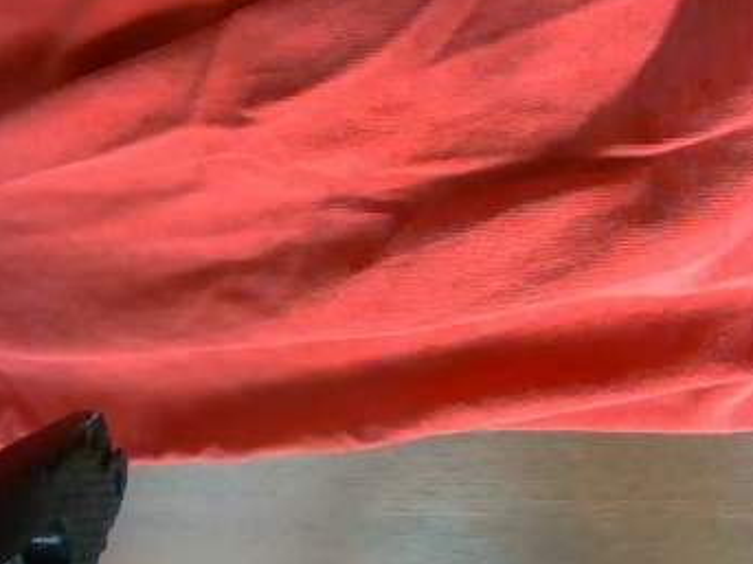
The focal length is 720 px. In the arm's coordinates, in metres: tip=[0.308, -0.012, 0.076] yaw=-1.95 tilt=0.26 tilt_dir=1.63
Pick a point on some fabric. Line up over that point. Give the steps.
Fabric: at (323, 128)
Spot straight below the gripper: (536, 156)
Error right in the picture ≈ -0.050 m
Error up in the picture ≈ 0.005 m
Picture right, in the arm's axes = (cos(yaw), sin(yaw)) = (cos(-1.95), sin(-1.95)) = (-0.370, -0.929)
Picture up, in the arm's axes = (-sin(yaw), cos(yaw)) = (0.929, -0.370)
Move = error right * picture right + error up * picture up = -0.050 * (-0.370, -0.929) + 0.005 * (0.929, -0.370) = (0.023, 0.045) m
New position = tip + move = (0.308, -0.012) + (0.023, 0.045) = (0.331, 0.033) m
Distance to move = sqrt(0.023^2 + 0.045^2) = 0.051 m
Lined up already (within 0.02 m)? 0.051 >= 0.02, so no
